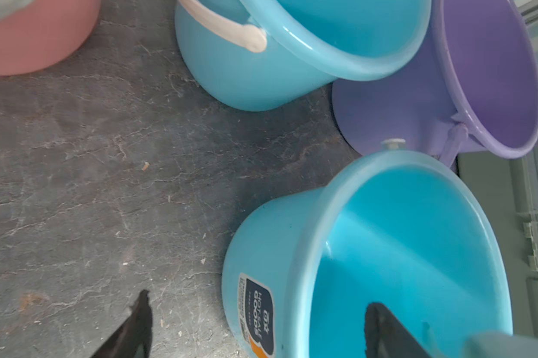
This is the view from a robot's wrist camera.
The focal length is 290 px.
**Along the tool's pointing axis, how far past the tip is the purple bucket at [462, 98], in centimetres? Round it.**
I'd say 20 centimetres.

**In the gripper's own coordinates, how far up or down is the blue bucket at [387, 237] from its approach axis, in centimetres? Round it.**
Move 11 centimetres down.

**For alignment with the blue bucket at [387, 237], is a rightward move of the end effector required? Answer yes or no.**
Yes

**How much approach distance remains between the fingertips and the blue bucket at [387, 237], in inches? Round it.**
It's 7 inches.

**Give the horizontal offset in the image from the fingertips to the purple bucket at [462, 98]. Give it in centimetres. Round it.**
19 centimetres to the right, more or less.

